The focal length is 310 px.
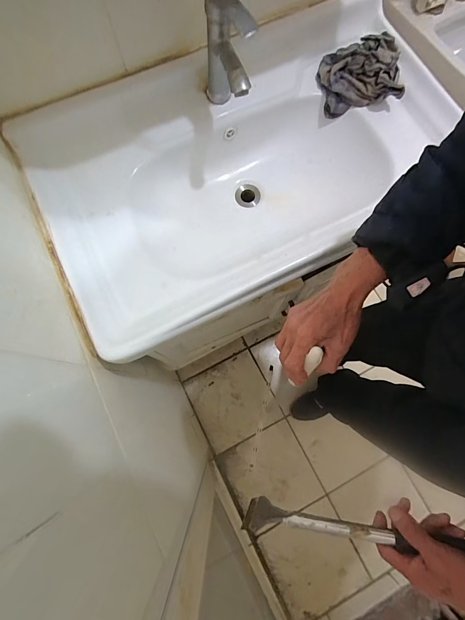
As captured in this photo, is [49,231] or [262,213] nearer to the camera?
[49,231]

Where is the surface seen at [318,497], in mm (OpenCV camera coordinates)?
(310, 675, 1144)

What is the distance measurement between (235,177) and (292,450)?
3.242 feet

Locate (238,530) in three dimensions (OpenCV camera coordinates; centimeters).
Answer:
(1.9, 74.7, 107.2)

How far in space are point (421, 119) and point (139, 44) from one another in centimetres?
56.8

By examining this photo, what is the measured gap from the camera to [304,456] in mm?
1190

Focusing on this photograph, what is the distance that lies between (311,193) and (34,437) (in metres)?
0.722

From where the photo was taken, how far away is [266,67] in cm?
67.2

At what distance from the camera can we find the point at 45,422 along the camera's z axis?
0.287 meters

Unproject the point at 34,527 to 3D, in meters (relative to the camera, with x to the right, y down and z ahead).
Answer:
(-0.139, 0.152, 0.220)

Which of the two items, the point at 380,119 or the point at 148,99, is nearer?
the point at 148,99

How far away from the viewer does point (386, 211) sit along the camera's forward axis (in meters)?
0.359

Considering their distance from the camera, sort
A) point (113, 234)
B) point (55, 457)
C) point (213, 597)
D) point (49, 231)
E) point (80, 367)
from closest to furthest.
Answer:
point (55, 457) → point (80, 367) → point (49, 231) → point (113, 234) → point (213, 597)

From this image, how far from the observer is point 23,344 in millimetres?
312

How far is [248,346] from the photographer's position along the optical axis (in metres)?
1.285

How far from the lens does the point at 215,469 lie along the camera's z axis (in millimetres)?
1137

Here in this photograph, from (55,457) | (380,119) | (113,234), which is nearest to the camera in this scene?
(55,457)

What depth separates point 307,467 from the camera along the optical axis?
1.179 metres

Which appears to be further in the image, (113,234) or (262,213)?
(262,213)

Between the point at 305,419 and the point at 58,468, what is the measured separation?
3.519ft

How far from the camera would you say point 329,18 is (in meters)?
0.634

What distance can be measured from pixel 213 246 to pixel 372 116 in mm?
432

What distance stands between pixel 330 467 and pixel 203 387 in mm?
557
